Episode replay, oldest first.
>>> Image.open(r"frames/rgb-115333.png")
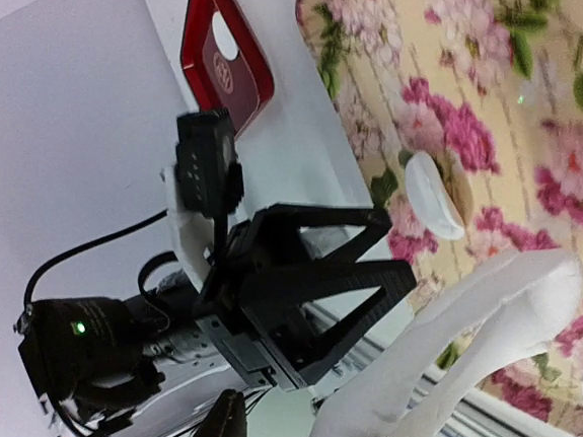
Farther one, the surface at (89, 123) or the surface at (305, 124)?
Farther: the surface at (89, 123)
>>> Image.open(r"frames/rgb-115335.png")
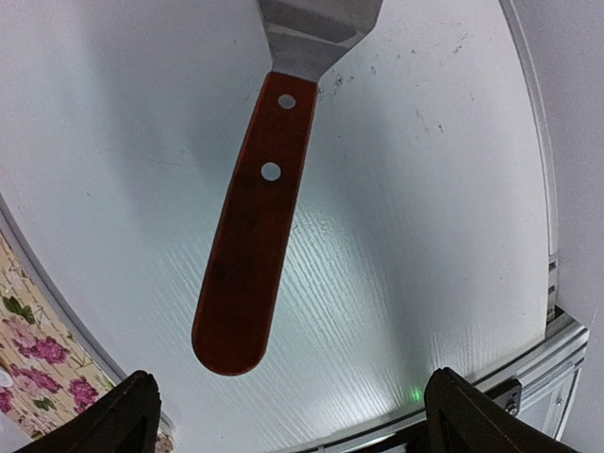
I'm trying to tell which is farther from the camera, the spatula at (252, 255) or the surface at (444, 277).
The surface at (444, 277), by depth.
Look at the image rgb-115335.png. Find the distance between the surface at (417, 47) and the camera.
Looks like 16.3 cm.
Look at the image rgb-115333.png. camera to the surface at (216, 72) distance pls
The depth is 42.6 cm.
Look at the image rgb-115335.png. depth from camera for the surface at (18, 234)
That's 17.9 cm.
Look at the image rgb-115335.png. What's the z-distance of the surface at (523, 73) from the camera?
The surface at (523, 73) sits about 17.0 cm away.
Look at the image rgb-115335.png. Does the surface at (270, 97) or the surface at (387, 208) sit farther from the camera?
Farther: the surface at (387, 208)
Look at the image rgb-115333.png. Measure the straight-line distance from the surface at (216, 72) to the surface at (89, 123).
I get 35.6 cm.
